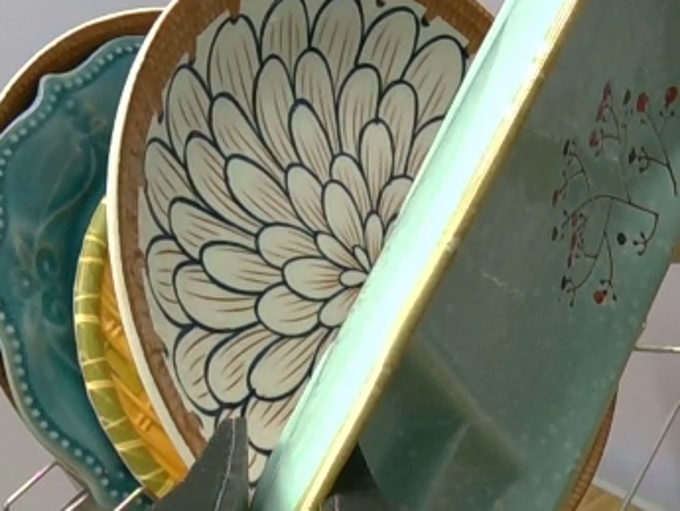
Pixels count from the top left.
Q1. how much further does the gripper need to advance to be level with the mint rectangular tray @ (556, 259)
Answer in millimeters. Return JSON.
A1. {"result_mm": 49}

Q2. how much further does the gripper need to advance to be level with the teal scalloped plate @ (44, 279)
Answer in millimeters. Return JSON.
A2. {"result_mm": 102}

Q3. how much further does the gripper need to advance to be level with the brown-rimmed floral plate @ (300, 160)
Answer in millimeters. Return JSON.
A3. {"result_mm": 126}

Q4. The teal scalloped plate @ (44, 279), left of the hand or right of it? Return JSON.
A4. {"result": "left"}

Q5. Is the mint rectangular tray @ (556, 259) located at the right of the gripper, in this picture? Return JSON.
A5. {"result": true}

